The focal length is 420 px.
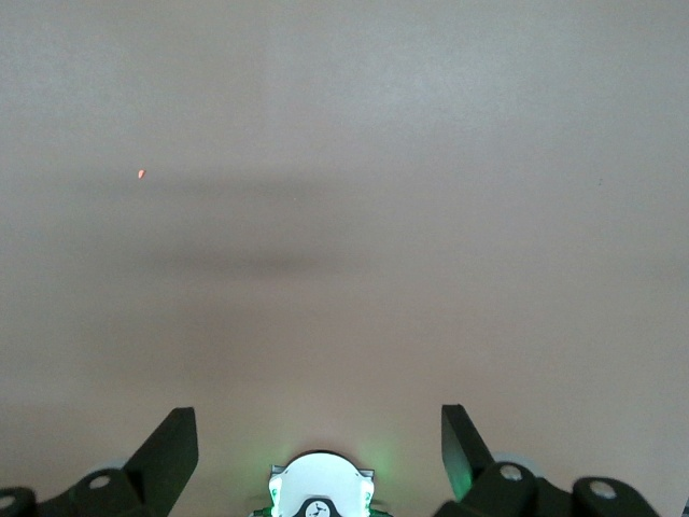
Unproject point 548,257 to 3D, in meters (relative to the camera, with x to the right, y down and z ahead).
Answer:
(0.305, -0.003, 0.629)

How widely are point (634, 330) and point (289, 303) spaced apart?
0.556 meters

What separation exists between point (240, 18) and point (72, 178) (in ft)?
1.089

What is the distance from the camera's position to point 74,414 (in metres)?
0.731

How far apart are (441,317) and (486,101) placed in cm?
32.3

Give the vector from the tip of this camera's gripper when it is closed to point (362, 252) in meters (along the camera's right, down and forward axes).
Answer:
(0.033, -0.071, 0.466)

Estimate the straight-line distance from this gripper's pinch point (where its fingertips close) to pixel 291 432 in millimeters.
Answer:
629

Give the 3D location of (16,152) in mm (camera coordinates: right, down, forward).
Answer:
(-473, -154, 591)

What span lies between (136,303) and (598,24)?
76.9cm

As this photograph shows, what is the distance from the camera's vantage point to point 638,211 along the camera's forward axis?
0.605m

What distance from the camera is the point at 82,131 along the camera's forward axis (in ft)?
1.906

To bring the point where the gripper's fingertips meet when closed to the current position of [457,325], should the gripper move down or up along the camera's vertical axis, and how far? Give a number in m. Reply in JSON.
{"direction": "down", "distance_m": 0.045}

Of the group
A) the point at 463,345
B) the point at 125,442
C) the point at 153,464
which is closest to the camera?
the point at 153,464

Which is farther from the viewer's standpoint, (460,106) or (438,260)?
(438,260)

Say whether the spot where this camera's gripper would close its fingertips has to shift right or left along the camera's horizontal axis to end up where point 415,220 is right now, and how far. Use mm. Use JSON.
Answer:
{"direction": "right", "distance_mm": 111}

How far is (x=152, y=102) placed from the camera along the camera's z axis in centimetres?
56.8

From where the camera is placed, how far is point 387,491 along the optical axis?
0.775m

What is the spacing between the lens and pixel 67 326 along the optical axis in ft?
2.219

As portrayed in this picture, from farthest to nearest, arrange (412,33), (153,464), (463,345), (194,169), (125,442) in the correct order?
(125,442) > (463,345) > (194,169) > (412,33) > (153,464)

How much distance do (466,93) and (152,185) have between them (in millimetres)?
462

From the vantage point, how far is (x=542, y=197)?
0.601 metres

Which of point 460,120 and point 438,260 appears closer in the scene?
point 460,120

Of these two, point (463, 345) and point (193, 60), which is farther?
point (463, 345)

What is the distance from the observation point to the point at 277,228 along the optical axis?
24.45 inches

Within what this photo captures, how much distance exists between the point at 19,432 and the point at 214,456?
0.351 metres

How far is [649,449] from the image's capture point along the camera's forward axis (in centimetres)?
73.6

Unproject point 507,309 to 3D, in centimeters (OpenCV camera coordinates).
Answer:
(25.3, 7.8, 65.6)
